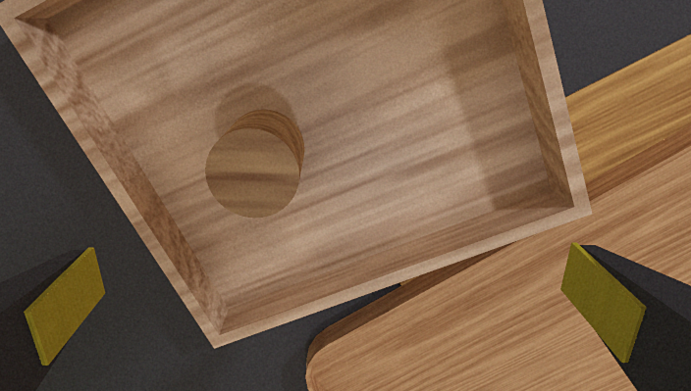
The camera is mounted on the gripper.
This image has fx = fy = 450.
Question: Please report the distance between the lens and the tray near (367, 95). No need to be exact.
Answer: 19 centimeters

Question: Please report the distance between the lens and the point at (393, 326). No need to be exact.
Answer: 23 centimeters

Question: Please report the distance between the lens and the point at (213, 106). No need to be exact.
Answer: 19 centimeters

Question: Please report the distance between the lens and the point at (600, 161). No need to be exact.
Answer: 20 centimeters

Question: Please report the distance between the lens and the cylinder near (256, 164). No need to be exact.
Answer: 16 centimeters

